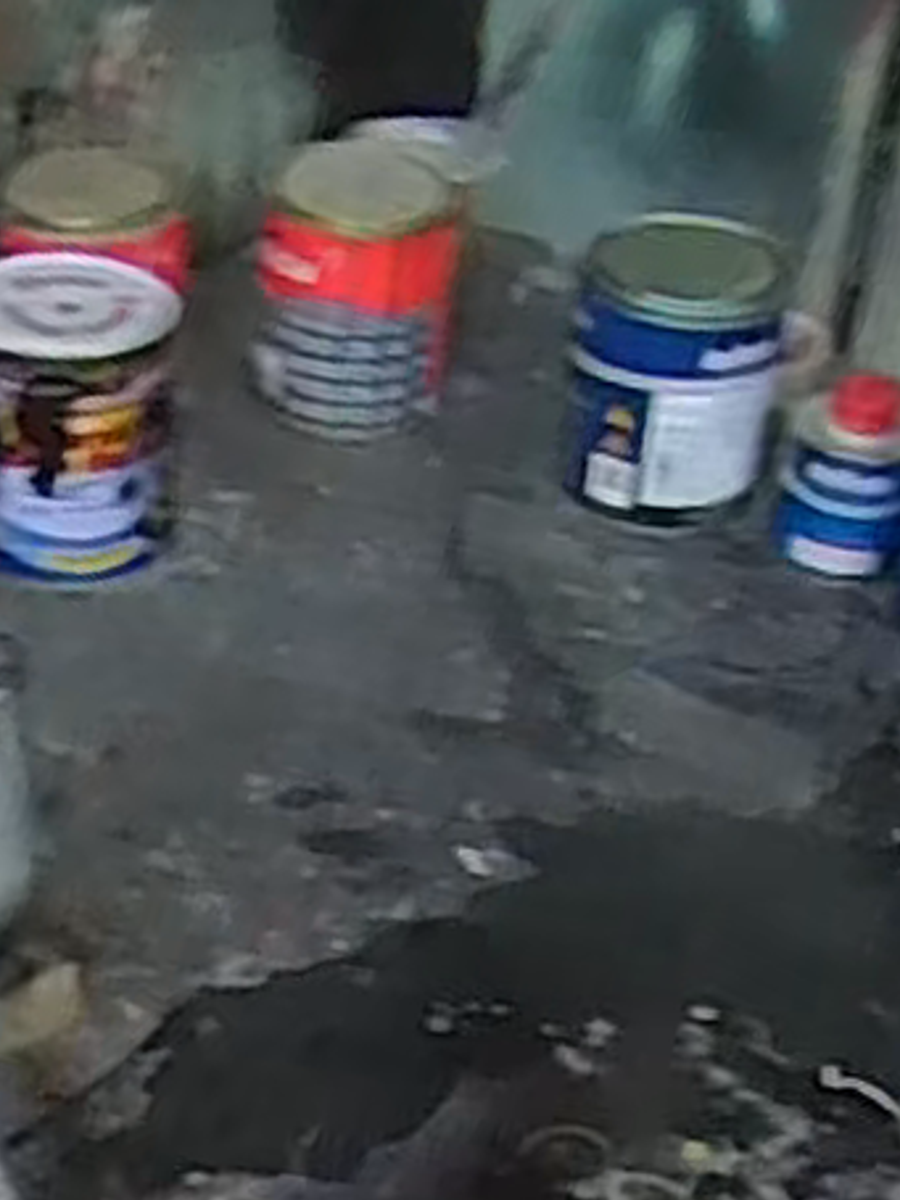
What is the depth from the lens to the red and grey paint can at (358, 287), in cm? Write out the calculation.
Edge pixels: (358, 137), (358, 440)
True size parallel to the image plane ≈ 17.1 cm
Size in the image = 440 - 137 = 303 px
Focal length ≈ 1990 px
Distance from the camera = focal length * true size / size in the image = 1990 * 17.1 / 303 = 112.3 cm
